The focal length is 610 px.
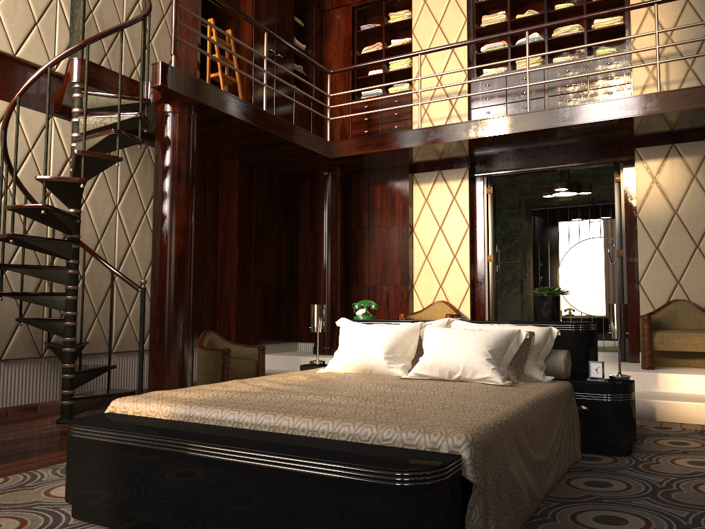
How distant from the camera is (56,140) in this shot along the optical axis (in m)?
4.52

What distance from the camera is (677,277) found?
16.7 ft

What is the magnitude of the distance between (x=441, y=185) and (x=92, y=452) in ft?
15.5

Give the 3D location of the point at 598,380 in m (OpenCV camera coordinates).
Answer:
(1.24, 0.58, 3.06)

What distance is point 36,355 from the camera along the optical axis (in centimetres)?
432

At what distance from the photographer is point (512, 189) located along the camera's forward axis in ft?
24.4

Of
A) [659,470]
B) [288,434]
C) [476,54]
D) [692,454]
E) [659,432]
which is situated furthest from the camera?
[476,54]

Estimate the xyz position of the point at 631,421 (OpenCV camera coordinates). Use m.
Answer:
(1.38, 0.78, 3.03)

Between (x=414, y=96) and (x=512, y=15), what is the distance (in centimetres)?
124

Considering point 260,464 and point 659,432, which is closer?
point 260,464

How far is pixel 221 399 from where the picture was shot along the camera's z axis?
2.33 meters

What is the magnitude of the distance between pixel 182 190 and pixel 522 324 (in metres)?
2.50

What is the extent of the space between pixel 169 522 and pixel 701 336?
4.21 m

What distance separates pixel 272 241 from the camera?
6429 mm

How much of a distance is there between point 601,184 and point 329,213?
3.17 metres

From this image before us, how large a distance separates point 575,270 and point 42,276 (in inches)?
228

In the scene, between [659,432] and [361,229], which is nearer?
[659,432]

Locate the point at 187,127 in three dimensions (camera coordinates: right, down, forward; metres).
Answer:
(-1.19, -0.98, 4.40)

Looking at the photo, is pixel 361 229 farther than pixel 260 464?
Yes

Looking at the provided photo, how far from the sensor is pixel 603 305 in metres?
7.14

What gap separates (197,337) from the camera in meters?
5.73

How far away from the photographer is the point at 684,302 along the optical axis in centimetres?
497

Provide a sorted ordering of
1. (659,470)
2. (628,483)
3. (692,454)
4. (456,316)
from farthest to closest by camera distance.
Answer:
(456,316) → (692,454) → (659,470) → (628,483)
